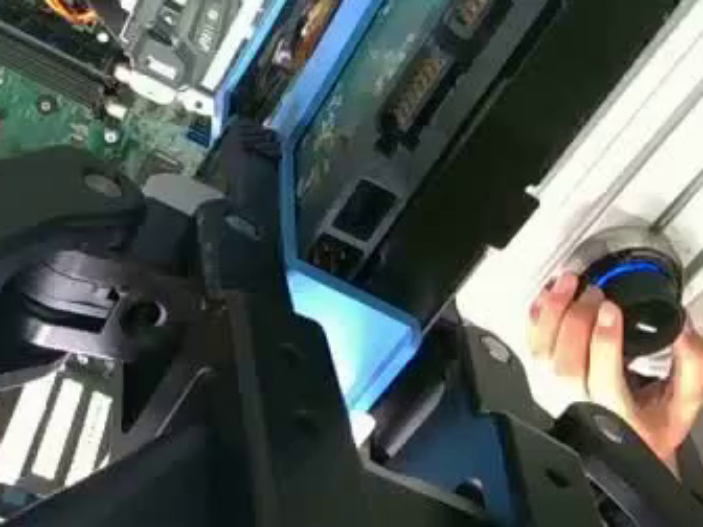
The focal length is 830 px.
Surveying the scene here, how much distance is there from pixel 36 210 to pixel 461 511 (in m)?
0.059

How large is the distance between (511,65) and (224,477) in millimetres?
69

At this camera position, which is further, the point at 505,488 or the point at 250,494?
the point at 505,488

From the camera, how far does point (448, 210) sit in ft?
0.407

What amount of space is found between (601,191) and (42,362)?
0.452 m

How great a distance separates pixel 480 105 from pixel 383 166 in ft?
0.056

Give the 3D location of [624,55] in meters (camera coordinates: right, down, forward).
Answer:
(0.035, -0.027, 0.111)

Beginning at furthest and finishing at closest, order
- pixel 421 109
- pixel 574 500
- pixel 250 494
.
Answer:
pixel 421 109
pixel 574 500
pixel 250 494

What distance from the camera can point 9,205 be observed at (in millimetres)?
92

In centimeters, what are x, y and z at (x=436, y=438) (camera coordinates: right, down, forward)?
(1.2, 2.4, 11.7)

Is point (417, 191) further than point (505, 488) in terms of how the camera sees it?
Yes

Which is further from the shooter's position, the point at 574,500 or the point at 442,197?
the point at 442,197

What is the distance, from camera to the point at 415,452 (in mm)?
121

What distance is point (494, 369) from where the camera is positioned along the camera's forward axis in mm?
123

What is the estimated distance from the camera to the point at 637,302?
1.638 feet

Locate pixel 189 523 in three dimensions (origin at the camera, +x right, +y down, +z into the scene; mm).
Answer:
(-14, 23, 72)

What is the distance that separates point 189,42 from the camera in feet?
0.955

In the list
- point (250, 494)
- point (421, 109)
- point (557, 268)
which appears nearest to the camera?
point (250, 494)

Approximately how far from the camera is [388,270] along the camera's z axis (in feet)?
0.428

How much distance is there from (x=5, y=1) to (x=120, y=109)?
7.7 cm

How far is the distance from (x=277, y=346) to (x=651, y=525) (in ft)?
0.176

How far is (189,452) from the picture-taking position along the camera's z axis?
0.079m

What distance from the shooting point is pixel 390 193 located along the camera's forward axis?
127mm
